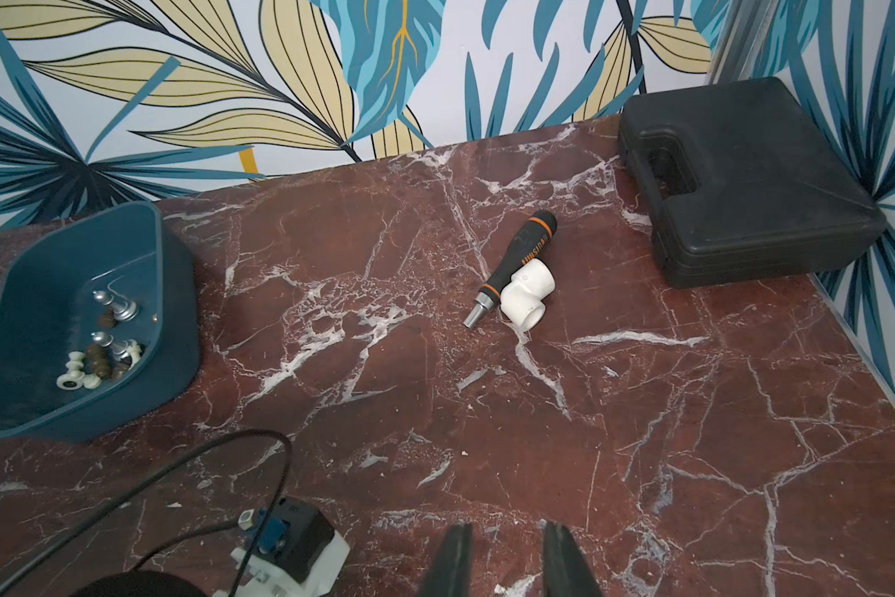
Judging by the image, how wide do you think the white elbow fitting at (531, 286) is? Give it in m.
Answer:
0.060 m
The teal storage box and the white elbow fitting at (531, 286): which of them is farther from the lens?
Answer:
The teal storage box
